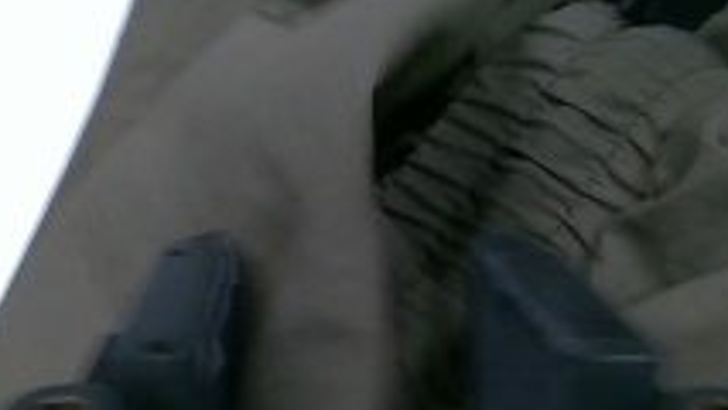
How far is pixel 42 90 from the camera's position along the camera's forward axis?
9.22 inches

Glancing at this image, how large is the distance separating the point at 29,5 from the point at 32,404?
22.7 cm

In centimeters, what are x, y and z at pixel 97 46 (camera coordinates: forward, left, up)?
(24.5, 8.9, 5.3)

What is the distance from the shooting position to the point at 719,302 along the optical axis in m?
0.129

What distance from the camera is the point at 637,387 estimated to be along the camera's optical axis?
0.251 feet

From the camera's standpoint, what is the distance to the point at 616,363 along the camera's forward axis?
0.076 meters

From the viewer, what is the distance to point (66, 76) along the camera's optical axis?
9.37 inches

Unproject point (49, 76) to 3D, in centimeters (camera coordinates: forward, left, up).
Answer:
(23.8, 10.2, 4.2)

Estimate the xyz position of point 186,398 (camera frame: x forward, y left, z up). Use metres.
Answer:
(0.079, 0.020, -0.021)

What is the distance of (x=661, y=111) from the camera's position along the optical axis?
155mm

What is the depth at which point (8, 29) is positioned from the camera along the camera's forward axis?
0.253m

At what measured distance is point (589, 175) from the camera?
0.151m

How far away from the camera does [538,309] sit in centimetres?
8.7
